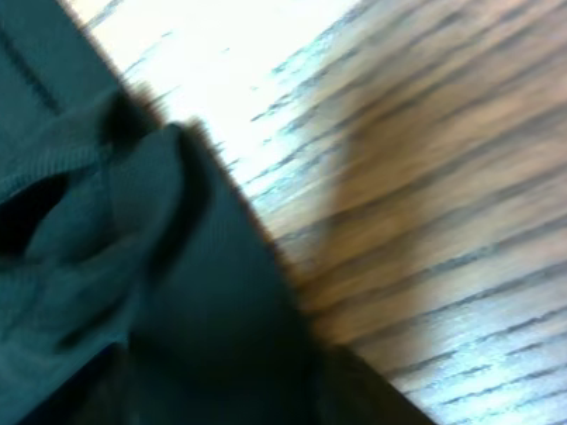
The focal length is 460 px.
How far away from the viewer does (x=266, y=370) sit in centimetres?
10.0

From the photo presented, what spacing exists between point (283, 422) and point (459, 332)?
0.138 ft

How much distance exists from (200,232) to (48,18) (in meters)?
0.054

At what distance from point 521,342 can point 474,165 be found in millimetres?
37

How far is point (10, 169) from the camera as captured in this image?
89 millimetres

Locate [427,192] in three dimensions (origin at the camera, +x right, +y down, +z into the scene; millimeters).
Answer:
(27, -4, 91)

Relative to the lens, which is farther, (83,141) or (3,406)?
(3,406)

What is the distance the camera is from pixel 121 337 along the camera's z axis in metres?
0.099

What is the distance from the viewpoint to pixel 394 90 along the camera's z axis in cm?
8.7

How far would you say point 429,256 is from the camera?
9.4 cm

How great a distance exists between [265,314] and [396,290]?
27 mm

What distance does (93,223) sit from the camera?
9.3 centimetres

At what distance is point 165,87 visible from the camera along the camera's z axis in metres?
0.091

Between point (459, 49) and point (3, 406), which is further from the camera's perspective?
point (3, 406)

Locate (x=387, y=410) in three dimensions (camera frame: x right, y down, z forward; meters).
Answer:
(0.014, 0.028, 0.067)

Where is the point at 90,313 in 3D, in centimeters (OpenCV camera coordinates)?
(-4.3, 2.2, 9.7)

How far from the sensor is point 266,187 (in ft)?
0.308

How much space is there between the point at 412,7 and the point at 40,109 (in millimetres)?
76

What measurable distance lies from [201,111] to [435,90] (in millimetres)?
44

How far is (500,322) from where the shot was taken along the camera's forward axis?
0.096 metres
